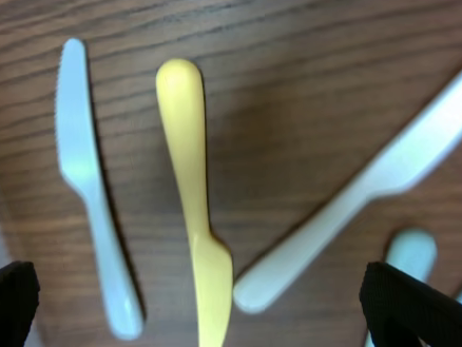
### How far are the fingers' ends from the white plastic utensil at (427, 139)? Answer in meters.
0.142

